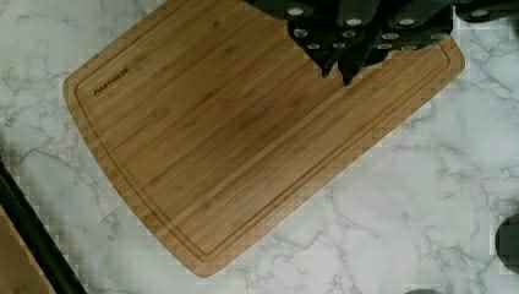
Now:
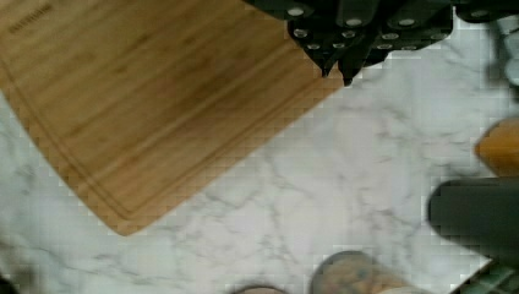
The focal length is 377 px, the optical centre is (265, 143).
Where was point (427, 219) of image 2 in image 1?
[497, 254]
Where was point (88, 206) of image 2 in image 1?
[167, 248]
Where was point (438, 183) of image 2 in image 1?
[505, 217]
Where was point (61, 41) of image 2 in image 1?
[141, 100]
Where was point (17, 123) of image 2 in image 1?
[101, 175]
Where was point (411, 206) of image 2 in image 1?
[479, 241]
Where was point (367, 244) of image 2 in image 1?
[438, 282]
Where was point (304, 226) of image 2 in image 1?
[371, 264]
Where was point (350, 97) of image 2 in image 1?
[406, 136]
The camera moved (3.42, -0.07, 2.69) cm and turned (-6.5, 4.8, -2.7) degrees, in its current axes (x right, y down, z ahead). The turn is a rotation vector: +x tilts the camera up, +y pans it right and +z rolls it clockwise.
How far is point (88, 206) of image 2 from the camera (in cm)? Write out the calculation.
Match in image 1: (167, 248)
Lens distortion: small
Corrected for the turn = (167, 248) rotated by (6.5, -4.8, 2.7) degrees = (131, 200)
Parallax in x = 131 - 88 = 43 px
Pixels from centre = 131 - 265 = -134 px
Depth = (focal length · move right - pixels from centre · move ahead) / parallax = (377 · 3.42 - (-134) · 2.69) / 43 = (1289.34 - (-360.46)) / 43 = 1649.8 / 43 = 38.4 cm
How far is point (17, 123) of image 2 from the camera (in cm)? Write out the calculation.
Match in image 1: (101, 175)
Lens distortion: small
Corrected for the turn = (101, 175) rotated by (6.5, -4.8, 2.7) degrees = (62, 124)
Parallax in x = 62 - 17 = 45 px
Pixels from centre = 62 - 265 = -203 px
Depth = (focal length · move right - pixels from centre · move ahead) / parallax = (377 · 3.42 - (-203) · 2.69) / 45 = (1289.34 - (-546.07)) / 45 = 1835.41 / 45 = 40.8 cm
